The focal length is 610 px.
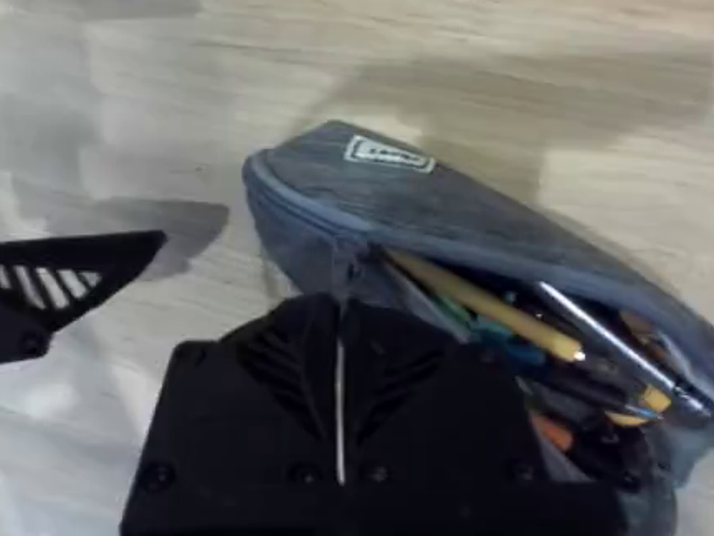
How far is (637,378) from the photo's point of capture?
26.8cm

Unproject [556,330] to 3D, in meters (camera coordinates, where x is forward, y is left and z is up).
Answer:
(0.267, -0.086, -0.027)

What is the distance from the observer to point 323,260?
9.32 inches

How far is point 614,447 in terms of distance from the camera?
0.27m

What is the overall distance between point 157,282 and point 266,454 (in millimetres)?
234

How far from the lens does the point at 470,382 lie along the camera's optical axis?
0.439 ft

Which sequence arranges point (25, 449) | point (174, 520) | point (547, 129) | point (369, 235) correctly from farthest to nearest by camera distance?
point (25, 449) → point (547, 129) → point (369, 235) → point (174, 520)

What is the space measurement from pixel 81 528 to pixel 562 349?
0.30m

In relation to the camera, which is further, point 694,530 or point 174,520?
point 694,530

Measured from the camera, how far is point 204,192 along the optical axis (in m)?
0.32

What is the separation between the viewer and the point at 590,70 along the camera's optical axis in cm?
28.0

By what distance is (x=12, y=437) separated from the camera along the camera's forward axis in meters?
0.36

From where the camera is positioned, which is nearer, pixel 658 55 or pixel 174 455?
pixel 174 455

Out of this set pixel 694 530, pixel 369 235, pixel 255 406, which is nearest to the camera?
pixel 255 406

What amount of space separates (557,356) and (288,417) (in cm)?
17.9

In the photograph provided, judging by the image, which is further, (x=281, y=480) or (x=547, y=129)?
(x=547, y=129)

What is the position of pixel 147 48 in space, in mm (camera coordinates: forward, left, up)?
(305, 107, 112)

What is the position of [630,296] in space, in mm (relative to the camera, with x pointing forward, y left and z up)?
(225, -99, -11)

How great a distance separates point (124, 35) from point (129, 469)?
0.24 meters

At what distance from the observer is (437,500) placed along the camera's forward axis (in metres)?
0.10

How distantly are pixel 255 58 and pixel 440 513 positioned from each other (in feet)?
0.83

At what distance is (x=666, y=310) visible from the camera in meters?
0.23

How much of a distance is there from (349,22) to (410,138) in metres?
0.06
